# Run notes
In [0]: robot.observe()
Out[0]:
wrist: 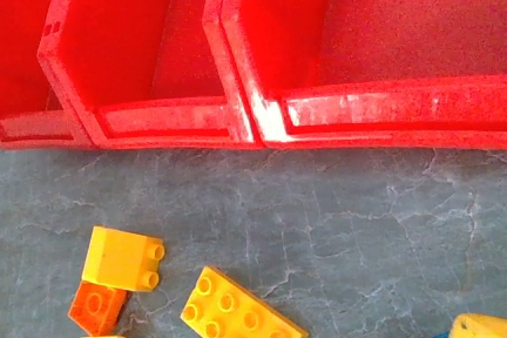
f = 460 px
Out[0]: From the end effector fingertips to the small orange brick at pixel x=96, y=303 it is twenty-one centimetres.
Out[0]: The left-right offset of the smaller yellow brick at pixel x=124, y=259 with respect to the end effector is five centimetres left.
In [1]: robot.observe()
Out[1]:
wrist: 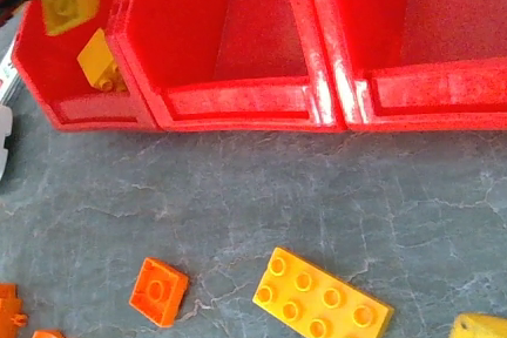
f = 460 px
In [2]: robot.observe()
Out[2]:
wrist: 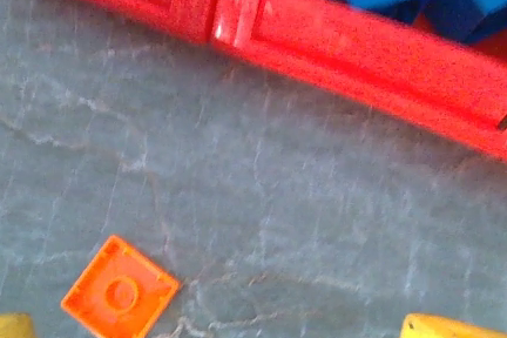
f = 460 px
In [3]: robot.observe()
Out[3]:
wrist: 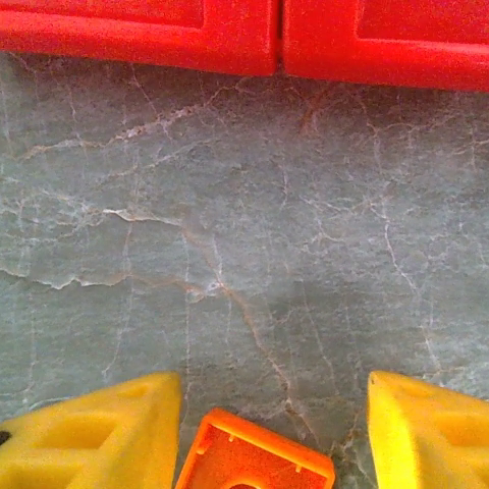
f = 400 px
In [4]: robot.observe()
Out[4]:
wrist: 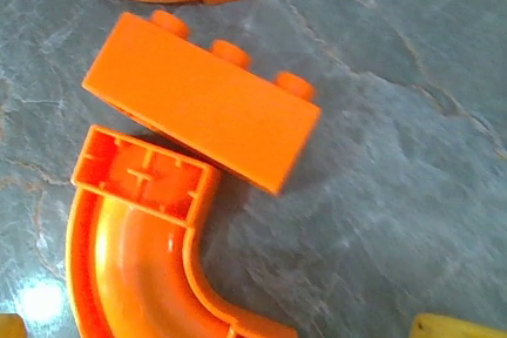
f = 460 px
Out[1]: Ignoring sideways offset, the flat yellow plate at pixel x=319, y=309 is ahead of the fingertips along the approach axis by ten centimetres.
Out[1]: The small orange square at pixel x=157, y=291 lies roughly twenty centimetres from the fingertips.
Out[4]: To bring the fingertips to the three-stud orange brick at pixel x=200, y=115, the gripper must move zero centimetres left, four centimetres up and two centimetres forward.
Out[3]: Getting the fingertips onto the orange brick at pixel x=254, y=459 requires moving zero centimetres left, one centimetre down and one centimetre back.
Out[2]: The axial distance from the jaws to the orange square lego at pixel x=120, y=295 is six centimetres.
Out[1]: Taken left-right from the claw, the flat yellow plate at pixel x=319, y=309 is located five centimetres right.
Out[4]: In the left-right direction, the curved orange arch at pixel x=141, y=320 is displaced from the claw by two centimetres left.
